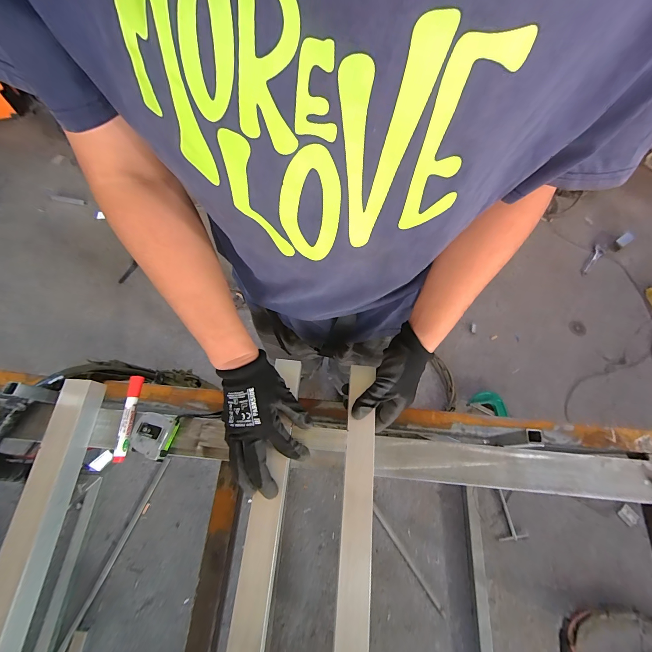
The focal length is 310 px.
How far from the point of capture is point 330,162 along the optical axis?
22.7cm

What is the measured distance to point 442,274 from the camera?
1.320 ft

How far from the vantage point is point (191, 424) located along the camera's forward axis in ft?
1.615

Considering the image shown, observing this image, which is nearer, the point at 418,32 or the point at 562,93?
the point at 418,32

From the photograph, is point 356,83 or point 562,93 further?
point 562,93

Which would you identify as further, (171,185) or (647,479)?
(647,479)

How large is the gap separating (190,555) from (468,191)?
144.3 centimetres

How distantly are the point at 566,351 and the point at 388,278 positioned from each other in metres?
1.482

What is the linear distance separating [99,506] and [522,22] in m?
1.620

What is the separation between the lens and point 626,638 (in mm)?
1059

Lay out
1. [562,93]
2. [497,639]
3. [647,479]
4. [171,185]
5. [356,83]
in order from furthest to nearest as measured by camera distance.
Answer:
1. [497,639]
2. [647,479]
3. [171,185]
4. [562,93]
5. [356,83]

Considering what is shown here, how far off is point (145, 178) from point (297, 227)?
17.6cm

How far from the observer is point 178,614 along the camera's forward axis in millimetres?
1073

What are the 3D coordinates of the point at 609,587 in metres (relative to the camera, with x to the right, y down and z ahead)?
(1.005, 0.926, 1.086)

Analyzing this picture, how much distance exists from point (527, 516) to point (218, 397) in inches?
51.72

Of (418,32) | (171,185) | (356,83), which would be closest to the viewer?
(418,32)

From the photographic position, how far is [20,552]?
15.61 inches

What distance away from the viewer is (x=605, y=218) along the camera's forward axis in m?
1.667

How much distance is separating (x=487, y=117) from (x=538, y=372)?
1485 mm

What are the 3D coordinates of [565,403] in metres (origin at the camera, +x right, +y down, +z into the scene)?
(1.016, 0.329, 1.303)

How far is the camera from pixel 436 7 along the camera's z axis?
0.150 metres

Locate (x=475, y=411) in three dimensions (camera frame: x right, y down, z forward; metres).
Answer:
(0.629, 0.359, 1.292)

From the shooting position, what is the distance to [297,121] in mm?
202
